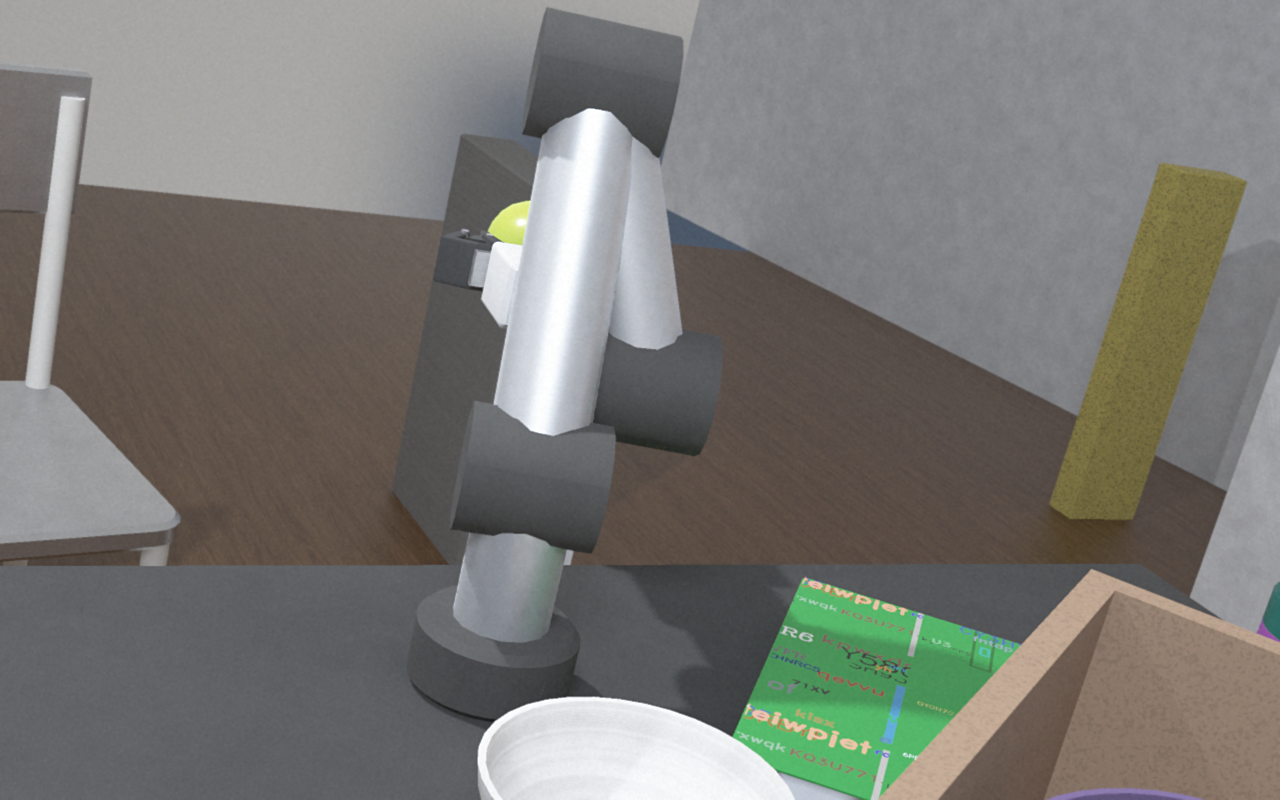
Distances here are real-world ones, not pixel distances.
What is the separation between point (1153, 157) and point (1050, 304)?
504 mm

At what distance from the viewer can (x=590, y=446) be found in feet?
2.571

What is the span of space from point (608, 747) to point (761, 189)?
5125mm

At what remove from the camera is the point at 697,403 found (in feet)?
2.708

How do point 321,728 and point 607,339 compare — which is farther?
point 607,339

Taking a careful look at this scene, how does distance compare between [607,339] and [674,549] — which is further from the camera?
[674,549]

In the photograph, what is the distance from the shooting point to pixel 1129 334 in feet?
12.612

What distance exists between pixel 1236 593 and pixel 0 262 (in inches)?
108.43

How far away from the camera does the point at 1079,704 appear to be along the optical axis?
2.201 ft

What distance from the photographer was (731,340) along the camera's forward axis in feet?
15.611

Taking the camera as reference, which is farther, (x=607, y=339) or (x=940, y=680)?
(x=940, y=680)

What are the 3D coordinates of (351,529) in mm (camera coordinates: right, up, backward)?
(-504, -226, -3070)

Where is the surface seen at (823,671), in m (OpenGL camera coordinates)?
(0.090, -0.133, -0.861)

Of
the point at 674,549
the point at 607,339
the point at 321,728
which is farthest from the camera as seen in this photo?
the point at 674,549

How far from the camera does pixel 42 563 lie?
2.701m

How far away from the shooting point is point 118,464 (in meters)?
1.984

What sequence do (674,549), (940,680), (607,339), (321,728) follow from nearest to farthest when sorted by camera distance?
(321,728), (607,339), (940,680), (674,549)

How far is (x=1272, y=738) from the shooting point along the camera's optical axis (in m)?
0.639

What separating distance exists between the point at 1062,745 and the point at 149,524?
1364 millimetres

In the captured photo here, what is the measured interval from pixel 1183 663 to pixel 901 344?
14.830 ft

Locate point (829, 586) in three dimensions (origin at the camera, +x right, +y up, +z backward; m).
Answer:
(0.104, -0.102, -0.962)

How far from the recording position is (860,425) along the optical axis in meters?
4.300

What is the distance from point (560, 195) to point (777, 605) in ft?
1.020
